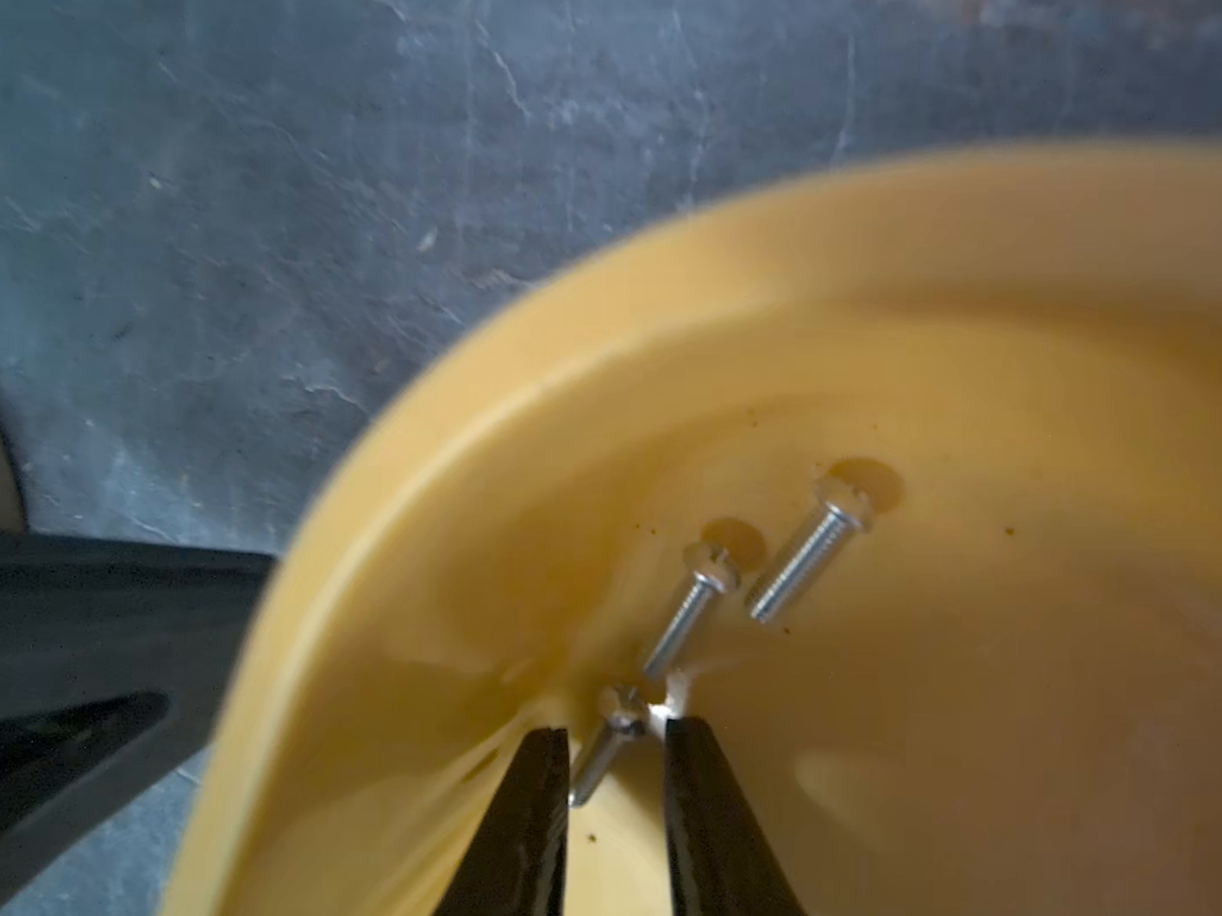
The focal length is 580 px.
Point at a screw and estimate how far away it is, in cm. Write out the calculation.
Location: (839, 517)
Edges: (773, 619), (854, 487)
Size in the image = sqrt((854 - 773)**2 + (619 - 487)**2) = 155 px
Actual size ~ 2.3 cm
Distance from the camera = focal length * actual size / size in the image = 580 * 2.3 / 155 = 8.6 cm
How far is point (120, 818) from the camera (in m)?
0.16
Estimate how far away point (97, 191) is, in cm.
14.5
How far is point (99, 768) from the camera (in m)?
0.07
